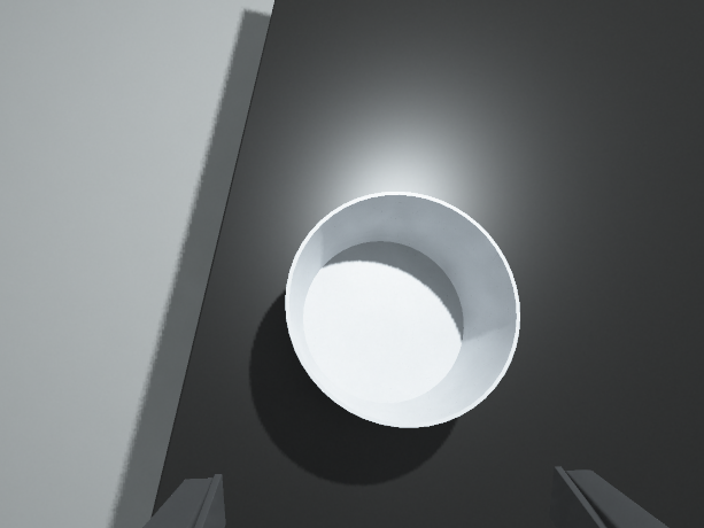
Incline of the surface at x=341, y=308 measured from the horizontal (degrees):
0°
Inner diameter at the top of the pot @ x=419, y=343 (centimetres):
19.2 cm
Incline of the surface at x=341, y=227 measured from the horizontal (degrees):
80°
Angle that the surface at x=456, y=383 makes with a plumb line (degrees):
11°
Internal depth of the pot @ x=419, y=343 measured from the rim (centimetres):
8.3 cm
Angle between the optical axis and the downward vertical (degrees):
18°
